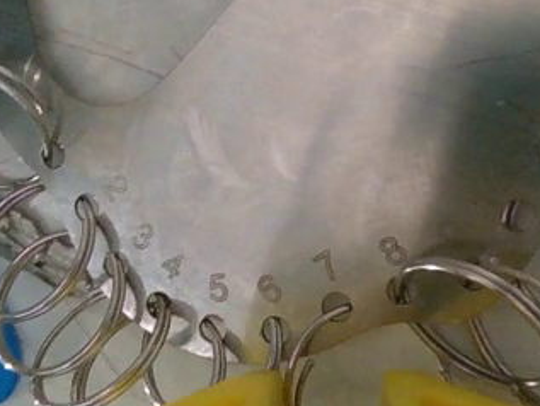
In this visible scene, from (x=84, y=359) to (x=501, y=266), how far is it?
0.222ft

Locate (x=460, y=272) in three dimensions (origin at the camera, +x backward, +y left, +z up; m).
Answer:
(-0.086, -0.025, -0.009)

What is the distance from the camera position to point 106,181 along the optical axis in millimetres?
106

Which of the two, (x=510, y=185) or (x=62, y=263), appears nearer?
(x=510, y=185)

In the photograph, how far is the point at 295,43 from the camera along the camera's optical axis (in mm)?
91

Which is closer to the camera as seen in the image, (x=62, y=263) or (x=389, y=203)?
(x=389, y=203)

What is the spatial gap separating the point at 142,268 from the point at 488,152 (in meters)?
0.055

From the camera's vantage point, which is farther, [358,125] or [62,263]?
[62,263]

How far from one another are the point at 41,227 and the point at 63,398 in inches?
1.16

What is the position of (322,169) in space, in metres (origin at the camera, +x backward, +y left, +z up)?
(-0.093, -0.007, 0.005)

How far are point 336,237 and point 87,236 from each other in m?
0.041

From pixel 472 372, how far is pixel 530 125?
0.116ft

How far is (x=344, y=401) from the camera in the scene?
10.1 centimetres

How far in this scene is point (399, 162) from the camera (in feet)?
0.294

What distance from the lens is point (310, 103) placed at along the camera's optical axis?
92 millimetres

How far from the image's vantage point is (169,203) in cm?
10.3

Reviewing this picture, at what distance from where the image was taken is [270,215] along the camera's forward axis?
0.097 meters

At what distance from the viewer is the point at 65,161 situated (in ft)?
0.355

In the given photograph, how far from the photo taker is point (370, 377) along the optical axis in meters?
0.099

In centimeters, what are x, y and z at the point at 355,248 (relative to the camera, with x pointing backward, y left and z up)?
(-9.4, -1.2, -0.6)
